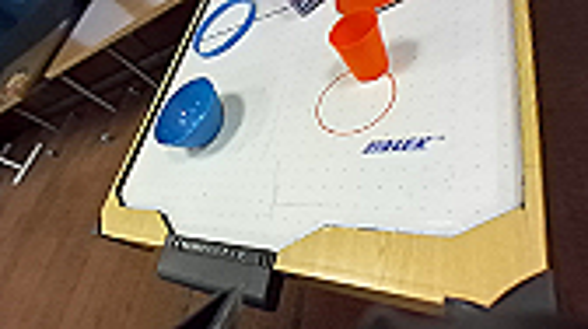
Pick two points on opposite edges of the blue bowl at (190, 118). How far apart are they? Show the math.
Actual size ≈ 13.9 cm
Edge pixels: (168, 141), (215, 94)
Size in pixels = √((215 − 168)² + (141 − 94)²) = 66 px
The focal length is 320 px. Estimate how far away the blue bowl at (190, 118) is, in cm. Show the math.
Depth = focal length × actual size ÷ size in pixels = 320 × 13.9 ÷ 66 = 67.4 cm
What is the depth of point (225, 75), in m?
0.728
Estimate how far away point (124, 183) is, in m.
0.727
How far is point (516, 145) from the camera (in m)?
0.326
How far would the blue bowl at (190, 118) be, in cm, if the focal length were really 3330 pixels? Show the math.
Depth = focal length × actual size ÷ size in pixels = 3330 × 13.9 ÷ 66 = 701.3 cm
